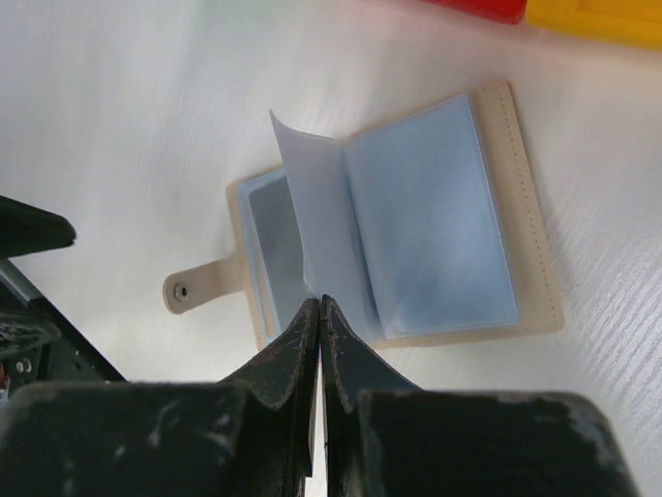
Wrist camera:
Q: Tell me how far into the scene point (129,378) sits, measured from the camera. A rough figure will do. Answer in a sentence.
A: The picture puts point (129,378) at a depth of 31 cm.
Q: Work out which of point (272,170) and point (128,162) is closer to the camera. Answer in a sentence.
A: Point (272,170) and point (128,162) differ in depth, and the closer of them is point (272,170).
Q: What depth would a depth sensor at the camera report for point (189,299)? A rough figure will do. Answer in a sentence.
A: Relative to the camera, point (189,299) sits at a depth of 21 cm.
Q: please estimate depth for point (543,22)
A rough figure will do. Answer in a sentence.
A: Point (543,22) appears at a camera distance of 13 cm.
Q: How far into the scene is point (214,53), counting from the camera? A rough figure will do. Answer in a sentence.
A: Along the camera's viewing axis, point (214,53) is 23 cm out.
Q: depth from camera for point (539,137)
A rough figure will do. Answer in a sentence.
A: The estimated depth of point (539,137) from the camera is 16 cm.
